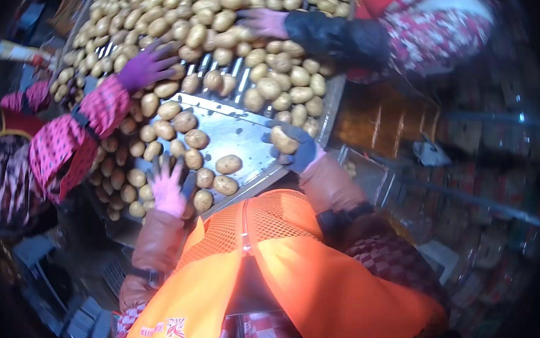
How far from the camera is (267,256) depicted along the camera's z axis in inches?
8.03

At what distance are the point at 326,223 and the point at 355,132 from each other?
80.8 cm

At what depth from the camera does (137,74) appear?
1.094 ft

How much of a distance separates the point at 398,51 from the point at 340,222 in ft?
1.232

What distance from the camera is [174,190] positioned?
1.415ft

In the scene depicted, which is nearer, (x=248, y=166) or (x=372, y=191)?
(x=248, y=166)

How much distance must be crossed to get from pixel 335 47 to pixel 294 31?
101 mm

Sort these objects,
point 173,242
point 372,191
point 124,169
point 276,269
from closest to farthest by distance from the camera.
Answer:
1. point 276,269
2. point 173,242
3. point 124,169
4. point 372,191

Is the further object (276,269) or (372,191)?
(372,191)

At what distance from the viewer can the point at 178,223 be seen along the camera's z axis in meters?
0.393

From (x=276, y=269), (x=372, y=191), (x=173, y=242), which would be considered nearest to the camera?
(x=276, y=269)

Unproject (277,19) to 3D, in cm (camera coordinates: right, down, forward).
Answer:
(1.9, -36.3, 35.9)

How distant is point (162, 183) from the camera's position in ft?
1.418

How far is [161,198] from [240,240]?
0.959 feet

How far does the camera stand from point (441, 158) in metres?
1.184

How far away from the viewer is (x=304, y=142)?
382 mm

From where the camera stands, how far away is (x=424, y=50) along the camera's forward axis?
0.238 meters

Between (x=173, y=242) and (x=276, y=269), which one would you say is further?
(x=173, y=242)

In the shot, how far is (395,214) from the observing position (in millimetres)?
1411

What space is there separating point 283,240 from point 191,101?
433 millimetres

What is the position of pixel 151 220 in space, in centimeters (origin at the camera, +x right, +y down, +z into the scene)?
(-26.8, 12.1, 36.4)

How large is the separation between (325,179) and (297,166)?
0.075 m

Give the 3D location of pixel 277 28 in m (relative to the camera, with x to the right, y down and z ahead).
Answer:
(0.020, -0.337, 0.368)
